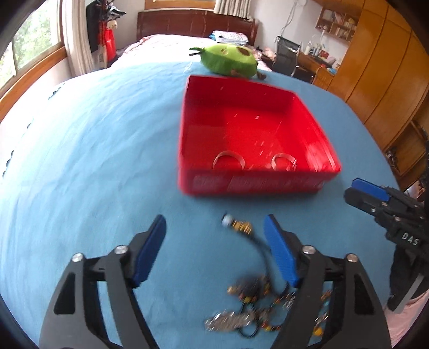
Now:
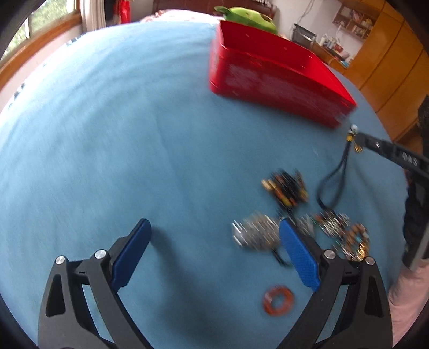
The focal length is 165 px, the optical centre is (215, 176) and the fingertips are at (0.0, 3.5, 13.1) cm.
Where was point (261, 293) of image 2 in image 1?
out of view
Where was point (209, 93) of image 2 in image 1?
[179, 197]
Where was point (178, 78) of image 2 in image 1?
[149, 178]
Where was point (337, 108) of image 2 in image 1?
[317, 179]
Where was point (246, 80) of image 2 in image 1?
[213, 183]
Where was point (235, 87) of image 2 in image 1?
[203, 190]
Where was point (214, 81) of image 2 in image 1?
[182, 187]
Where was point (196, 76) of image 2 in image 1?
[167, 170]
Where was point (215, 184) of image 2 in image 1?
[189, 293]
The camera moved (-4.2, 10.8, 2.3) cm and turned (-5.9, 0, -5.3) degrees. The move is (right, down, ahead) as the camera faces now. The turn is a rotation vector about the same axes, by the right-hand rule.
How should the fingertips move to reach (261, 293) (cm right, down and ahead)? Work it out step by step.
In image 1: out of view, so can't triangulate
Estimated depth ≈ 11.1 cm
Right of the camera ≈ 4.0 cm
Down from the camera ≈ 9.9 cm
Offset = (right, down, depth) - fingertips = (4.0, 9.9, 11.1) - (0.0, 3.5, 13.1) = (4.0, 6.4, -2.0) cm
Between the fingers? no
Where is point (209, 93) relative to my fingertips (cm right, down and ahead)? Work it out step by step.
In image 1: (179, 197)
Lens distortion: too large to triangulate
Estimated depth ≈ 19.8 cm
Right of the camera ≈ -0.8 cm
Down from the camera ≈ -10.9 cm
Offset = (right, down, depth) - fingertips = (-0.8, -10.9, 19.8) - (0.0, 3.5, 13.1) = (-0.8, -14.4, 6.7) cm
Between the fingers? no
